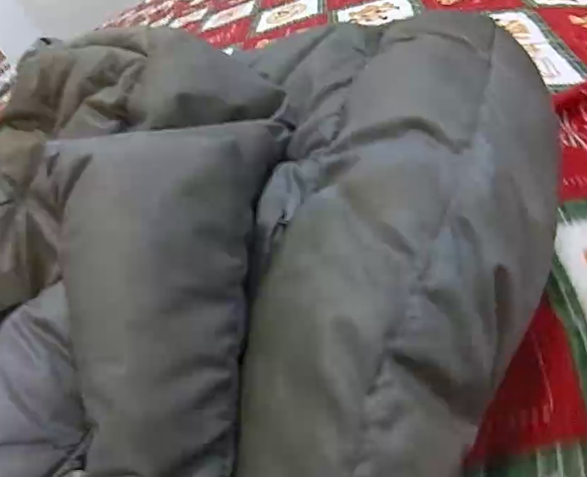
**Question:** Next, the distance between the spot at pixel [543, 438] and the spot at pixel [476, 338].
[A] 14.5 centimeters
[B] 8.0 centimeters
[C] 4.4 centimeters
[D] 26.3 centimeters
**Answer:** B

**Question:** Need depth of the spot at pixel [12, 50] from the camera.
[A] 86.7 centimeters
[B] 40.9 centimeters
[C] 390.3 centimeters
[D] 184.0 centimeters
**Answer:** D

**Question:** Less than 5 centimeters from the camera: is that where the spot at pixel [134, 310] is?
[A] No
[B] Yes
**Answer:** A

